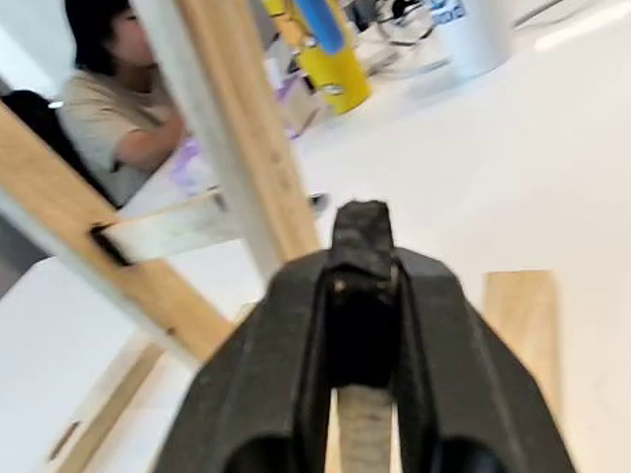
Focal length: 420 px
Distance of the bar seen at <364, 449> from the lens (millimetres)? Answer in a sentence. The bar seen at <364, 449> is at a depth of 91 mm.
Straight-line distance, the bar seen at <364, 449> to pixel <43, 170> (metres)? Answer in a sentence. A straight line from the bar seen at <364, 449> to pixel <43, 170> would be 0.237 m long.
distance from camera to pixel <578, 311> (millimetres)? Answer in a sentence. From the viewpoint of this photo, pixel <578, 311> is 202 mm away.
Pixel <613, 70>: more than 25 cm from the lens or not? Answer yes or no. yes
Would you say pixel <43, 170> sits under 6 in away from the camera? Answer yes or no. no
